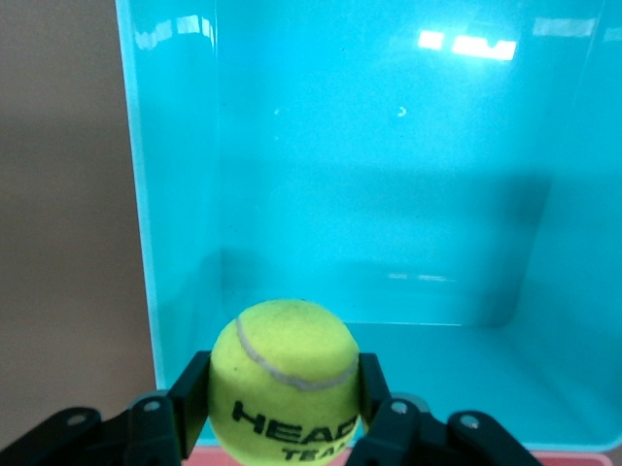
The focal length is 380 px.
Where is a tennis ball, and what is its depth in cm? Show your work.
Position in the image: (284, 368)
Opposite edges: (209, 382), (358, 382)
Size in the image = 358 - 209 = 149 px
True size ~ 5.4 cm
Depth = focal length * true size / size in the image = 380 * 5.4 / 149 = 13.8 cm
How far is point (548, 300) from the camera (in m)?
0.245
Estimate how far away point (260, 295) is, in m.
0.277
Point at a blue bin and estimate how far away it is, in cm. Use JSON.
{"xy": [398, 164], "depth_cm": 24.8}
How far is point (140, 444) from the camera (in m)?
0.094
